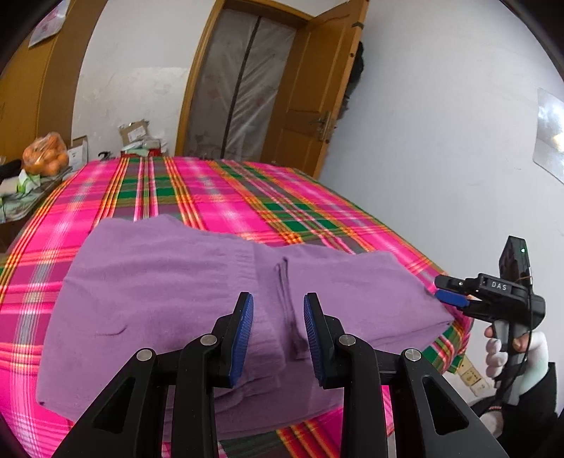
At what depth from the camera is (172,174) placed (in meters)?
0.45

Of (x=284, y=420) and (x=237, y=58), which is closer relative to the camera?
(x=284, y=420)

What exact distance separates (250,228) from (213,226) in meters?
0.06

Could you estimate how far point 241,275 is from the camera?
0.18 metres

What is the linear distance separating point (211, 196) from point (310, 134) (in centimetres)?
107.0

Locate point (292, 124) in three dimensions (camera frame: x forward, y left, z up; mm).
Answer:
(1442, -88, 875)

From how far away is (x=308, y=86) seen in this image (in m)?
1.22

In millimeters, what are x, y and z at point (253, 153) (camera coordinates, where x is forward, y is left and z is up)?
(2048, 270, 897)

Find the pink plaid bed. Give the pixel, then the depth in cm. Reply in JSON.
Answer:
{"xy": [219, 201], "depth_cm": 37.8}

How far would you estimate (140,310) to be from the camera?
0.13 metres

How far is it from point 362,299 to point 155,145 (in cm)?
154.9

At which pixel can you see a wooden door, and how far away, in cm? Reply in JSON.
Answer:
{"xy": [303, 106], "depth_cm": 129.8}

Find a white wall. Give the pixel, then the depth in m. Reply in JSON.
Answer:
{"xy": [441, 141], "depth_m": 0.729}

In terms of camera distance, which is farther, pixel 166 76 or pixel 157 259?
pixel 166 76

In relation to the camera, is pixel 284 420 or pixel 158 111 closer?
pixel 284 420

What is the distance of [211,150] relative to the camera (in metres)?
1.85

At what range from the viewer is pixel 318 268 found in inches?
9.29

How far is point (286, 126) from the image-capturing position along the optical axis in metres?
1.53

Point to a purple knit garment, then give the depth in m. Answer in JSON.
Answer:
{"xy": [169, 282], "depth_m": 0.160}

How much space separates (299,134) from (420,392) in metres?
1.52

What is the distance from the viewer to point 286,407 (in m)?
0.11

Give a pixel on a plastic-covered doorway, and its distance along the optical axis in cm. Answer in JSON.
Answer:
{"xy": [240, 85], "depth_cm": 157.9}
